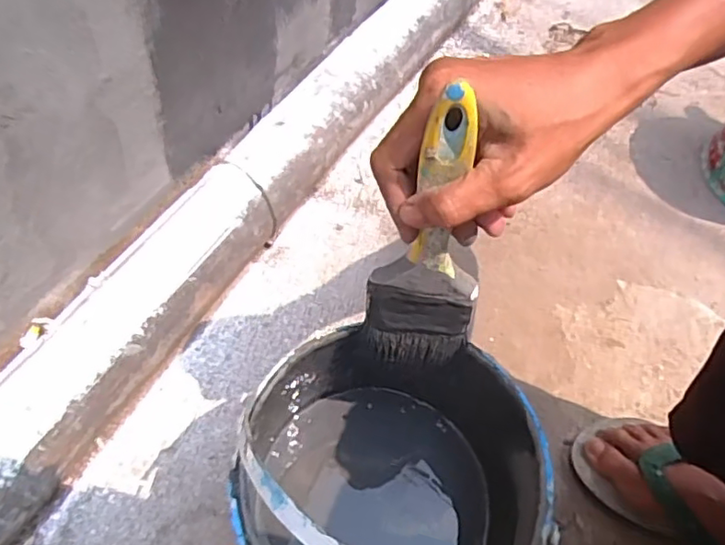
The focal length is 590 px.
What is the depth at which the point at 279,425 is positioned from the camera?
0.447 metres

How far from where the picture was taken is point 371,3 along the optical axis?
0.764 m

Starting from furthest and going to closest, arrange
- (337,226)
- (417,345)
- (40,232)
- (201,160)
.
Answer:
(337,226)
(201,160)
(40,232)
(417,345)

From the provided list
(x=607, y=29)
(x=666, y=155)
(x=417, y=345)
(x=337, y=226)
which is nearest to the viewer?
(x=607, y=29)

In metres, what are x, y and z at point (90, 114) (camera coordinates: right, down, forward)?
(-0.198, -0.115, 0.430)

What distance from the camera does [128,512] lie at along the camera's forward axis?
1.590ft

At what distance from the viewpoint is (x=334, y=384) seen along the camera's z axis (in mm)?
467

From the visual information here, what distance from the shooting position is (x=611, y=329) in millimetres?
624

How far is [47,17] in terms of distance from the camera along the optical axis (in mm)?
357

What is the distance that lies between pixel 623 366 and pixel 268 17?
0.496m

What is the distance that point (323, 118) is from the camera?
2.146 feet

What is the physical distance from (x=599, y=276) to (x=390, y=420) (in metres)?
0.331

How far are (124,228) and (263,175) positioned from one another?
0.143 m

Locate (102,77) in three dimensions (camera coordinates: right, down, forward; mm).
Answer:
(-185, -138, 421)

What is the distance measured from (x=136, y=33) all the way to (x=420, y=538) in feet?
1.357

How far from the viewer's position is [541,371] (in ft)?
1.936

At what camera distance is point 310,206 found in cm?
66.4

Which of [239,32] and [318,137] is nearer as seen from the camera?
[239,32]

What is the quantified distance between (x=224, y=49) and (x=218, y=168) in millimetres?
116

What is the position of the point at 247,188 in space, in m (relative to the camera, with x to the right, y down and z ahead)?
(-0.113, -0.082, 0.579)

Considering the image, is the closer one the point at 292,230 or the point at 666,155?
the point at 292,230

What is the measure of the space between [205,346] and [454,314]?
30.2cm

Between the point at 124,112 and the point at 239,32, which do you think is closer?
the point at 124,112
